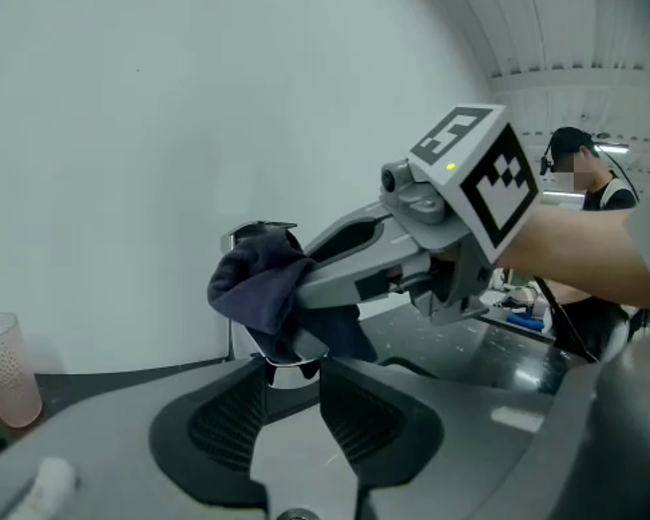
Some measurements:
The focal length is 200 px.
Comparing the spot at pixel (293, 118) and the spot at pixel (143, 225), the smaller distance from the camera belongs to the spot at pixel (143, 225).
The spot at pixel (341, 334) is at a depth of 153 mm.
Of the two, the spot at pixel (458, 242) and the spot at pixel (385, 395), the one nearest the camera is the spot at pixel (385, 395).
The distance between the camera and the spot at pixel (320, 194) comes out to 320 mm.
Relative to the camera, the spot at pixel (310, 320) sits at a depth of 149 mm.
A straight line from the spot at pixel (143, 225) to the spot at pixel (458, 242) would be 278 mm long.
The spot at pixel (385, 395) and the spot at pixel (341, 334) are 86 mm apart.
